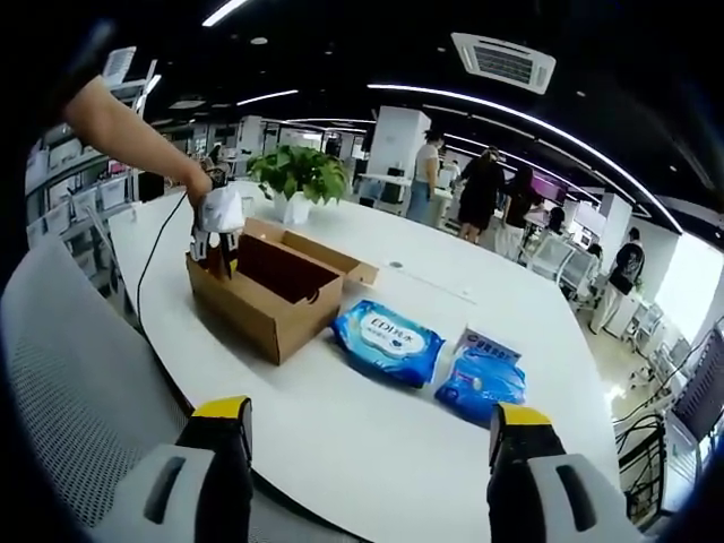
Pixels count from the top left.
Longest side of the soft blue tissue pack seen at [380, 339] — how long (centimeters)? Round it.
17 cm
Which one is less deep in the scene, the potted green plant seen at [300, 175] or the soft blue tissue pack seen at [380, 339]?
the soft blue tissue pack
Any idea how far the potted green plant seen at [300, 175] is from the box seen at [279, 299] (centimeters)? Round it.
50 cm
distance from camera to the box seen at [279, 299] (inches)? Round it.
18 in
